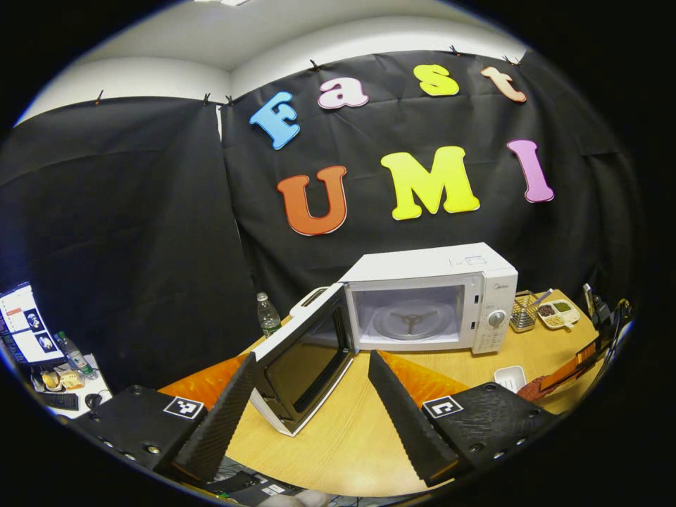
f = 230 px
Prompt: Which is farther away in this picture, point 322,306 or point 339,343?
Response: Point 339,343

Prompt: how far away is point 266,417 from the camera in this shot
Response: About 25.2 centimetres

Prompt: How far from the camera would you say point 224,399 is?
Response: About 7.5 centimetres

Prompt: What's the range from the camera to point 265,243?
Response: About 92.4 centimetres

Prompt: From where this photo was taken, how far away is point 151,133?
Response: About 60.0 centimetres

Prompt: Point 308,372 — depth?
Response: About 36.3 centimetres

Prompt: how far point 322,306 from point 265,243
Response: About 60.9 centimetres

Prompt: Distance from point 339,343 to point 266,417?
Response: About 27.8 centimetres

